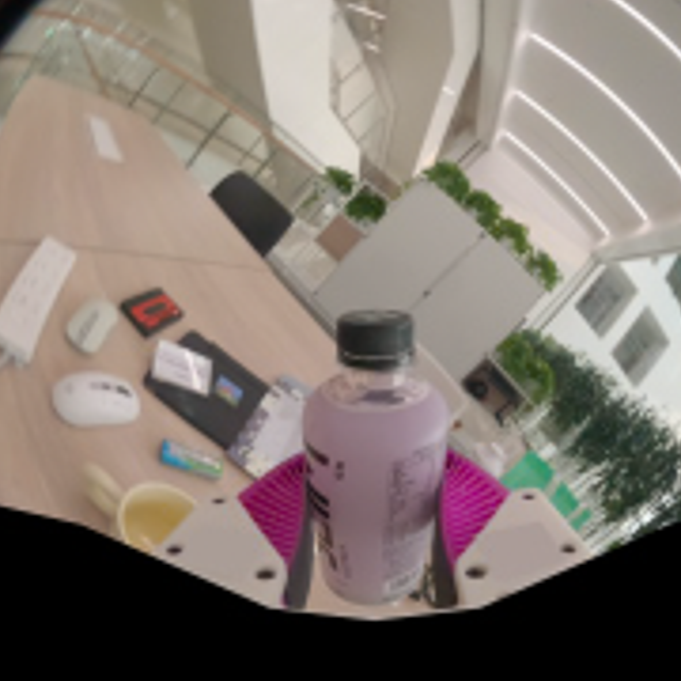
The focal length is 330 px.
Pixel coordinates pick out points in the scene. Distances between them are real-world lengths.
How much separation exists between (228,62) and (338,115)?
6.964ft

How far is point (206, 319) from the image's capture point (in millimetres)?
633

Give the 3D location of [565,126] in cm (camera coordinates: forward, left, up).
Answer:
(422.6, -426.6, 413.7)

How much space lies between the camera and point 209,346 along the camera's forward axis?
56.3 cm

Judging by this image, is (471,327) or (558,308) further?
(558,308)

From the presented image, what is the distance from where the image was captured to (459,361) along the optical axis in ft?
9.39

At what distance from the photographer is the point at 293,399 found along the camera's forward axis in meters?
0.62

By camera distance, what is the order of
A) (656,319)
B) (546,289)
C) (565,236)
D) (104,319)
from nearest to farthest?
(104,319) < (546,289) < (656,319) < (565,236)

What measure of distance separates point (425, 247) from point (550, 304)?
5.07 m

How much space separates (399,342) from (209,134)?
13.121ft

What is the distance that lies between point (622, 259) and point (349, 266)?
21.407 feet

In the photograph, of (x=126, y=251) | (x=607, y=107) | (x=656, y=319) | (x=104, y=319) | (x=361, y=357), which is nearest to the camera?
(x=361, y=357)

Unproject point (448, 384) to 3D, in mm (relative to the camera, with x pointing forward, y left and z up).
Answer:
(1049, -353, -148)

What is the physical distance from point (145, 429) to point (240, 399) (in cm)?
19.0

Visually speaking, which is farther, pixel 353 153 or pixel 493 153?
pixel 493 153

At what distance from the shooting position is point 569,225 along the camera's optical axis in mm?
6404

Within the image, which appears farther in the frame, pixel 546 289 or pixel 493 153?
pixel 493 153

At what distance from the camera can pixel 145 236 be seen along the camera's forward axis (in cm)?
65.0

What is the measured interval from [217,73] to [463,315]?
3722 mm

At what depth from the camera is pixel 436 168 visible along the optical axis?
8.994ft

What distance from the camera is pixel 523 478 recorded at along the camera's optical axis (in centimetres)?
59.5

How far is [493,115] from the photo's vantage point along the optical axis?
18.055 ft

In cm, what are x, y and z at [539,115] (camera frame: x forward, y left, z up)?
(458.8, -391.7, 456.3)
